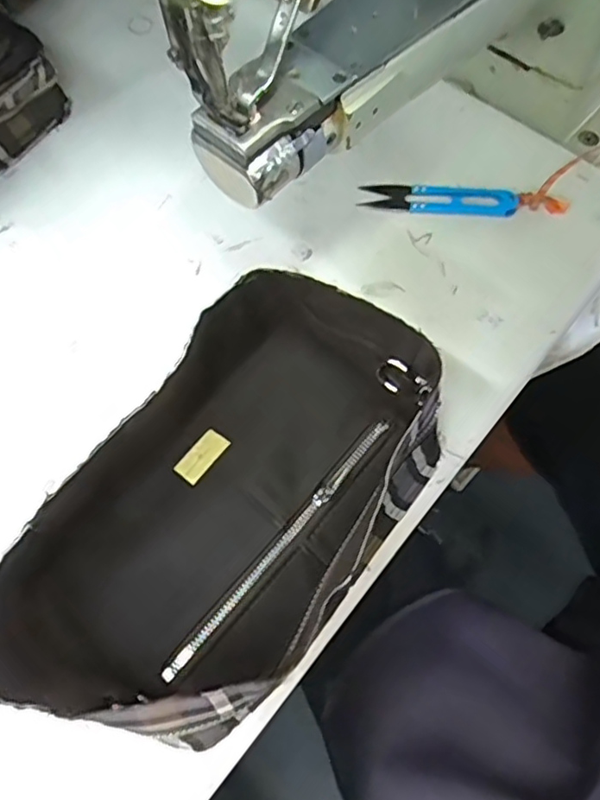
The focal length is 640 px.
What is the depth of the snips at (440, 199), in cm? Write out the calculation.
Opposite edges: (361, 191), (520, 198)
Actual span ≈ 10.5 cm
Span in the image = √((520 − 361)² + (198 − 191)²) = 159 px
Depth = focal length × actual span / span in the image = 640 × 10.5 / 159 = 42.3 cm
